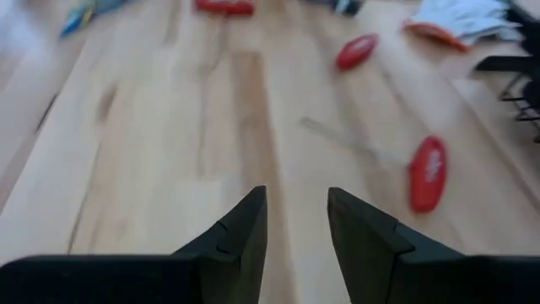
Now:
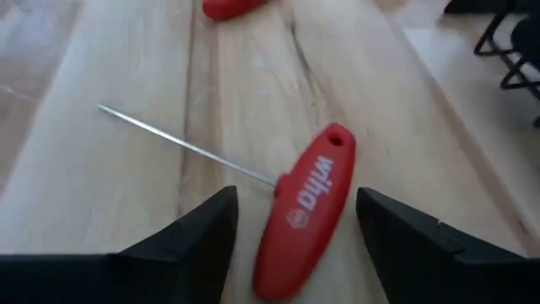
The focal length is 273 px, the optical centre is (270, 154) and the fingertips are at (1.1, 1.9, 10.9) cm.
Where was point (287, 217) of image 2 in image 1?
[422, 177]
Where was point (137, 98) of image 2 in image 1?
[317, 116]
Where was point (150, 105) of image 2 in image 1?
[325, 119]
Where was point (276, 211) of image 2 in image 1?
[415, 176]
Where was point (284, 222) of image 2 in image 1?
[421, 180]
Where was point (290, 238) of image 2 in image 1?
[427, 186]
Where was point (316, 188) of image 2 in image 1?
[435, 164]
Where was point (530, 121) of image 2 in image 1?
[531, 139]
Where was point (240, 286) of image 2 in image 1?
[400, 207]
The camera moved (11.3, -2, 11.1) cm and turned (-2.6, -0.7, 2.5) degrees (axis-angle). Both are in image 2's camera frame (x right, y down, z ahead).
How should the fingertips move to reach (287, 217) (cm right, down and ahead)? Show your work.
Match in image 1: (422, 177)
Lens distortion: small
Corrected for the turn = (422, 177) rotated by (2.6, 0.7, -2.5) degrees = (427, 158)
Parallax in x = 427 − 287 = 140 px
Pixels from centre = 427 − 270 = 157 px
Depth = (focal length × move right − pixels from centre × move ahead) ÷ parallax = (273 × 11.3 − 157 × 11.1) ÷ 140 = (3084.9 − 1742.7) ÷ 140 = 1342.2 ÷ 140 = 9.6 cm
Right of the camera = (x − centre x) × depth ÷ focal length = (287 − 270) × 9.6 ÷ 273 = 0.6 cm
Down from the camera = (y − centre y) × depth ÷ focal length = (217 − 154) × 9.6 ÷ 273 = 2.2 cm
Offset = (right, down, depth) − fingertips = (0.6, 2.2, 9.6) − (1.1, 1.9, 10.9) = (-0.5, 0.3, -1.3) cm
Would closing now pinch that exact spot? yes
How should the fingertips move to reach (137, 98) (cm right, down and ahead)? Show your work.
Match in image 1: (317, 116)
Lens distortion: small
Corrected for the turn = (317, 116) rotated by (2.6, 0.7, -2.5) degrees = (319, 101)
Parallax in x = 319 − 137 = 182 px
Pixels from centre = 319 − 270 = 49 px
Depth = (focal length × move right − pixels from centre × move ahead) ÷ parallax = (273 × 11.3 − 49 × 11.1) ÷ 182 = (3084.9 − 543.9) ÷ 182 = 2541 ÷ 182 = 14.0 cm
Right of the camera = (x − centre x) × depth ÷ focal length = (137 − 270) × 14.0 ÷ 273 = -6.8 cm
Down from the camera = (y − centre y) × depth ÷ focal length = (98 − 154) × 14.0 ÷ 273 = -2.9 cm
Offset = (right, down, depth) − fingertips = (-6.8, -2.9, 14.0) − (1.1, 1.9, 10.9) = (-7.9, -4.8, 3.1) cm
Would closing now pinch that exact spot? no
